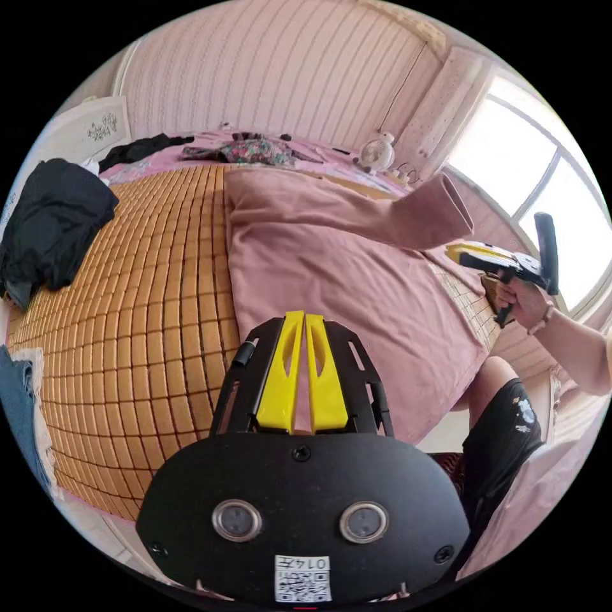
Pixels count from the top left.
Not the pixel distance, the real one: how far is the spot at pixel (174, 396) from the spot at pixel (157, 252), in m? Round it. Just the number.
0.25
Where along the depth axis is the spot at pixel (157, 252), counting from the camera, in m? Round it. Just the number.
0.24
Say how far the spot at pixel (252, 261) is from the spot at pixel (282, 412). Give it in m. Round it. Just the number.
0.25
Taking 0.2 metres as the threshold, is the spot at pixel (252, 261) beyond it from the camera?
yes
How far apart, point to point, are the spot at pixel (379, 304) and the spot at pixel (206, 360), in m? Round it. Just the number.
0.29
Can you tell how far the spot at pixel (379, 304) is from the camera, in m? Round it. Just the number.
0.31
